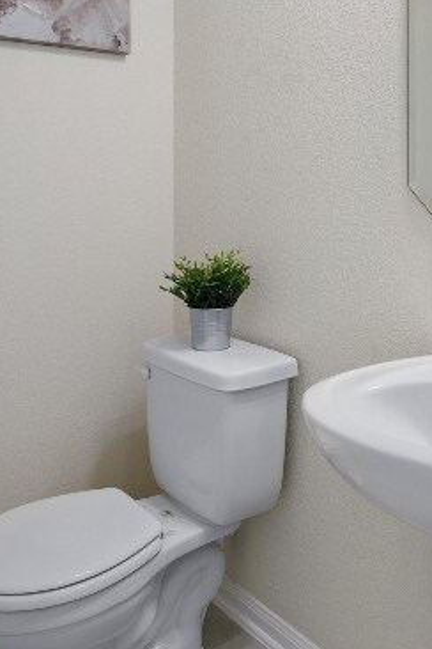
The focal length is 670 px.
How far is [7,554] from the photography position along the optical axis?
4.70ft

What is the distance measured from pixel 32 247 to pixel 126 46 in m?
0.62

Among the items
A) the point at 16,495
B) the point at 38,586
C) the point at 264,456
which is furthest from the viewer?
the point at 16,495

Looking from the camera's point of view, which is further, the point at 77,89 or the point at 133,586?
the point at 77,89

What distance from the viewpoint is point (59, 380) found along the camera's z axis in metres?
1.92

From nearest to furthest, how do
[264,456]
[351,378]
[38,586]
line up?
1. [351,378]
2. [38,586]
3. [264,456]

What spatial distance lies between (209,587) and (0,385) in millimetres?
712

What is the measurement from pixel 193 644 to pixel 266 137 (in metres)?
1.20

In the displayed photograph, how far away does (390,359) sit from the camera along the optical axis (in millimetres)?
1386

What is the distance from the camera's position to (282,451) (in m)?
1.66

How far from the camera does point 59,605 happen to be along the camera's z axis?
1340 mm

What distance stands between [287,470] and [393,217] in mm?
704

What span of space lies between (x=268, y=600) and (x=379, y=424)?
942 millimetres

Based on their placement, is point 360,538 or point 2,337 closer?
point 360,538

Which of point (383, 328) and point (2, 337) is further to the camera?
point (2, 337)

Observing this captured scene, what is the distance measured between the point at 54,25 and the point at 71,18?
0.06 metres

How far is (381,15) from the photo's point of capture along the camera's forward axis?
126 cm

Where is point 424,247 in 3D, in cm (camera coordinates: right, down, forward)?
(40, -15, 126)

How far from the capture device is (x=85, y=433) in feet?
6.54

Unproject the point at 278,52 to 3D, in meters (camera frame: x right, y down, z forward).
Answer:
(0.15, -0.67, 1.53)

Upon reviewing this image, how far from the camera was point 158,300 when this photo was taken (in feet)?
6.79

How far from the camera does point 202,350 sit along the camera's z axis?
1.68 m

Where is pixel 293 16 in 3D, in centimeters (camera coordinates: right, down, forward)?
(18, -73, 147)
